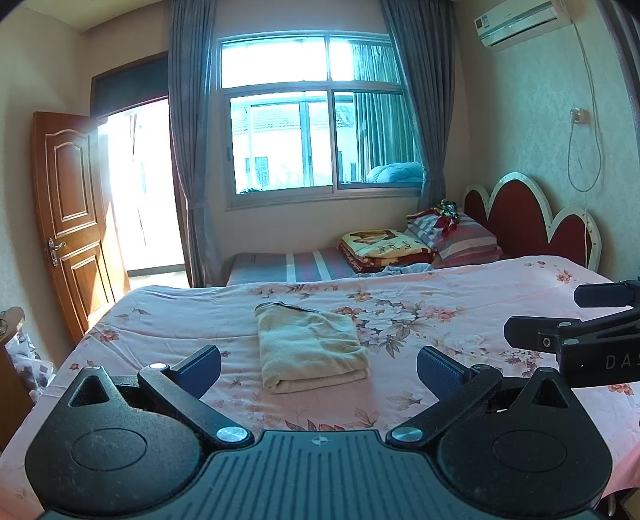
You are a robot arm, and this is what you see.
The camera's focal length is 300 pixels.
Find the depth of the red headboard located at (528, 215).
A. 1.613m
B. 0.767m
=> A.
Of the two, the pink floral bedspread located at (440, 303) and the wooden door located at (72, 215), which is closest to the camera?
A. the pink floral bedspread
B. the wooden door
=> A.
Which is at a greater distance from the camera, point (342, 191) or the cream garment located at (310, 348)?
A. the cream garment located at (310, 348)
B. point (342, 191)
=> B.
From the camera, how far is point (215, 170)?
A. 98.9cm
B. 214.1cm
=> B.
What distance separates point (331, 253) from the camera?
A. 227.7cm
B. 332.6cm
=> A.
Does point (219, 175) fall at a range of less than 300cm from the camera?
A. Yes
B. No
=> A.
